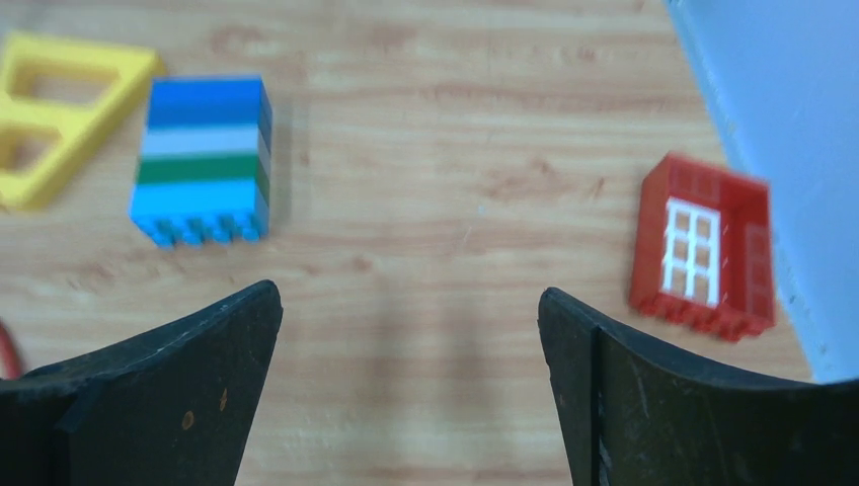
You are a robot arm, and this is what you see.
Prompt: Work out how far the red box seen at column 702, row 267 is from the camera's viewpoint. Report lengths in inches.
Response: 10.7 inches.

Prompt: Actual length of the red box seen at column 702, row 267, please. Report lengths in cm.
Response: 10.3 centimetres.

